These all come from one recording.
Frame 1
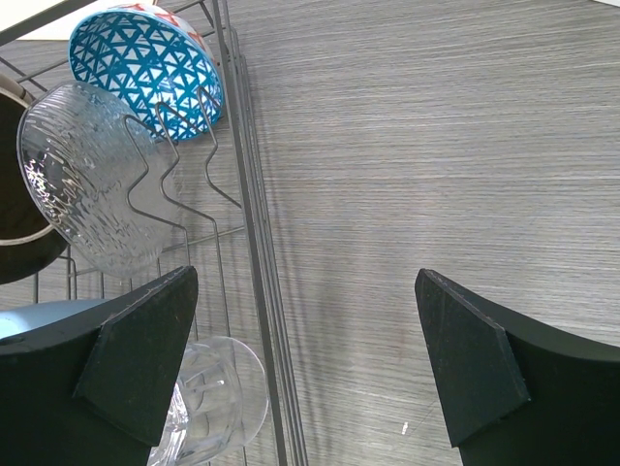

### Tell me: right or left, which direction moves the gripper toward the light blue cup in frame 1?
Left

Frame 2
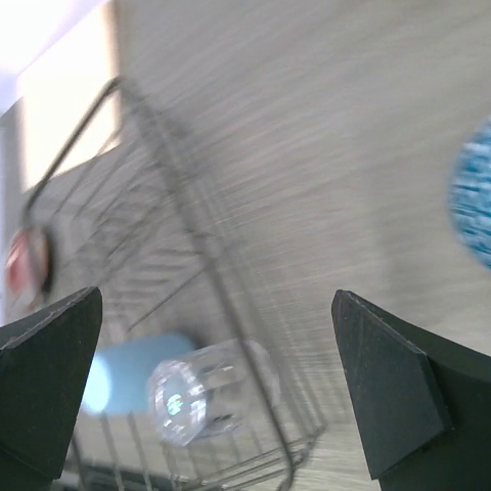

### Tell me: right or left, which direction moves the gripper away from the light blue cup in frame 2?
Right

